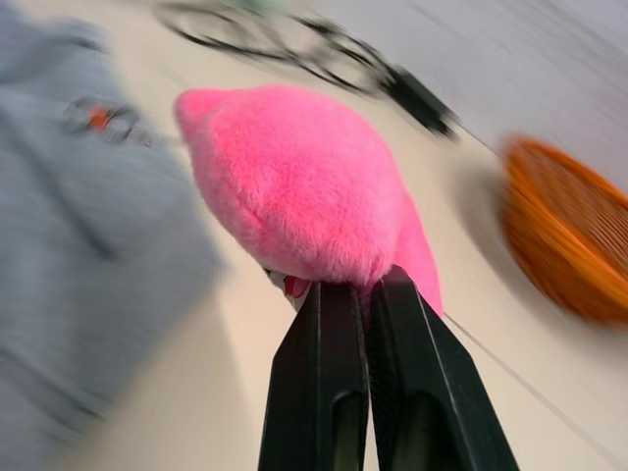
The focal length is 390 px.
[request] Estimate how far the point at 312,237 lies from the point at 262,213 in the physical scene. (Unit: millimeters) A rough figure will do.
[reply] 11 mm
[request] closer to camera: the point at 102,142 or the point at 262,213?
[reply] The point at 262,213
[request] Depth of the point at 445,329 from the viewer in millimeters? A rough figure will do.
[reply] 69 mm
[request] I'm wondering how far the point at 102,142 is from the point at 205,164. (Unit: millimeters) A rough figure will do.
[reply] 185 mm
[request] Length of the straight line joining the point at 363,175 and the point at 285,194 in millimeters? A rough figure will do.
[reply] 18 mm
